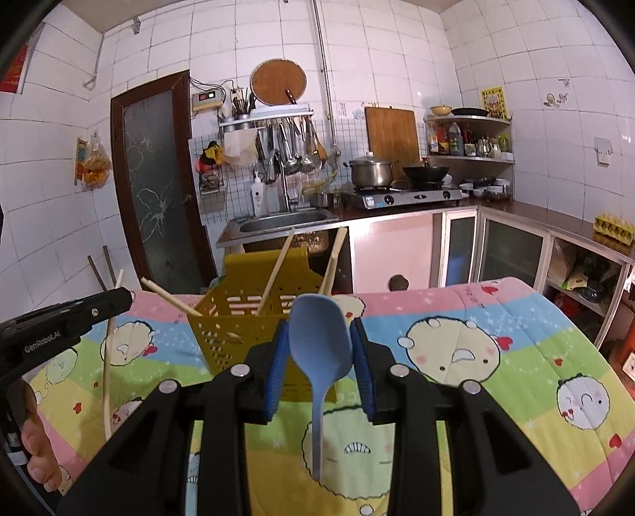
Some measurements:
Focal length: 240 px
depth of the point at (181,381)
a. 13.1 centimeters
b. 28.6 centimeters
b. 28.6 centimeters
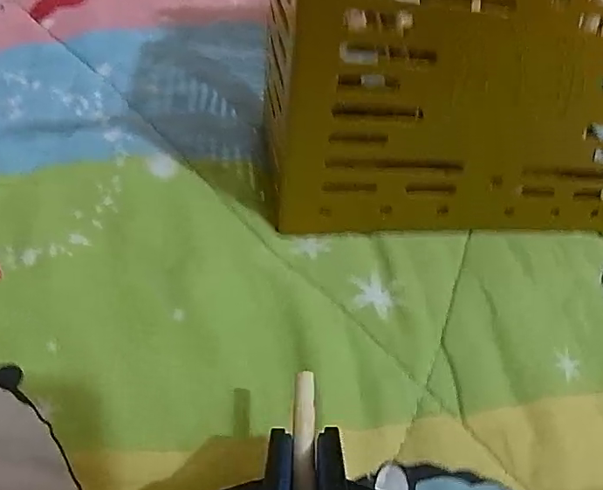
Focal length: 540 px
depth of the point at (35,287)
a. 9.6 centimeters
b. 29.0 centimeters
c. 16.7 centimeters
c. 16.7 centimeters
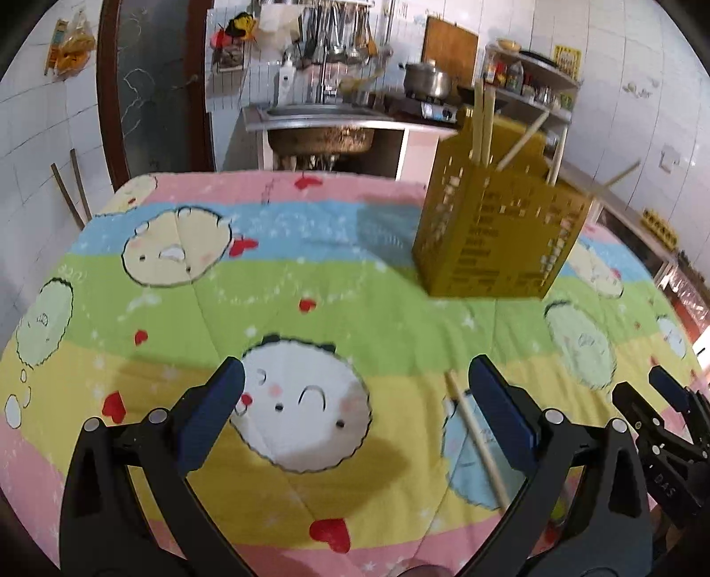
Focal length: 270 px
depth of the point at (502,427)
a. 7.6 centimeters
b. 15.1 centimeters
a. 7.6 centimeters
